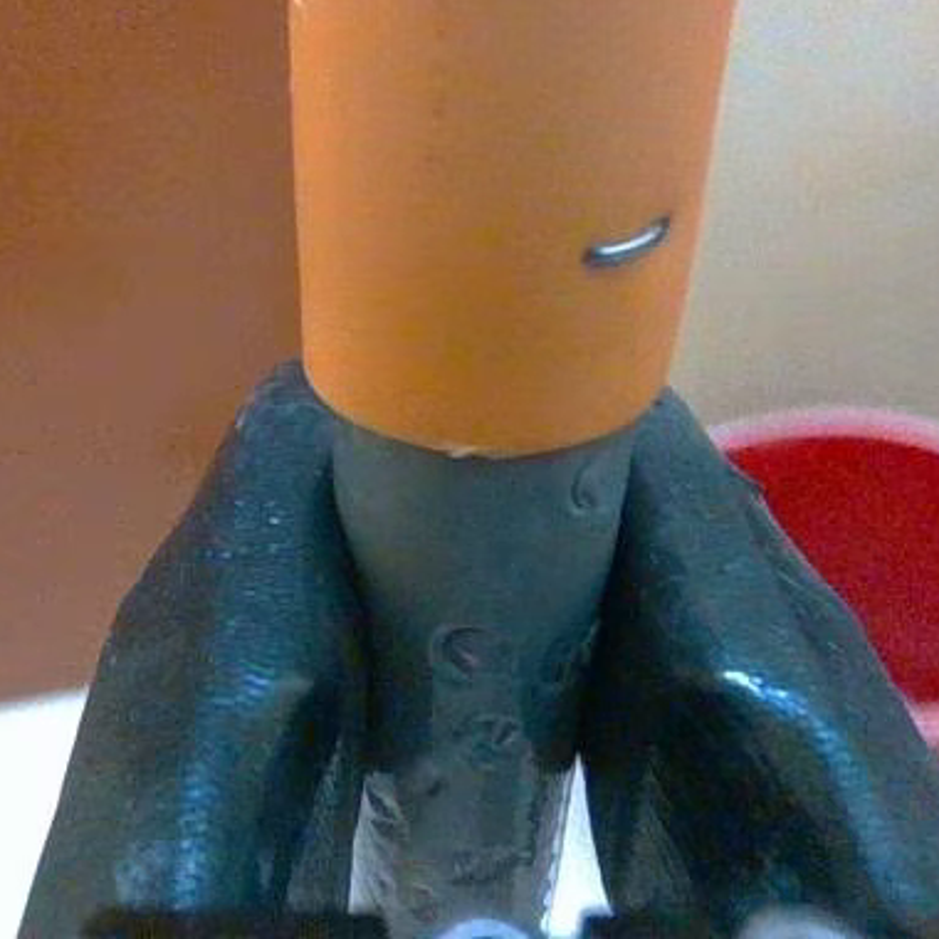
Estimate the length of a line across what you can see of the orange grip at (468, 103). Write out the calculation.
Actual size ≈ 2.5 cm
Edge pixels: (292, 103), (715, 103)
Size in pixels = 715 - 292 = 423 px
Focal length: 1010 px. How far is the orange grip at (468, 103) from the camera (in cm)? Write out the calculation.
Distance = focal length × actual size / size in pixels = 1010 × 2.5 / 423 = 6.0 cm
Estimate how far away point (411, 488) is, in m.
0.063
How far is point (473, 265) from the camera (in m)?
0.056
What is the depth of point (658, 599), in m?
0.064
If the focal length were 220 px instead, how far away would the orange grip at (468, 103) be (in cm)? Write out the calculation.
Distance = focal length × actual size / size in pixels = 220 × 2.5 / 423 = 1.3 cm
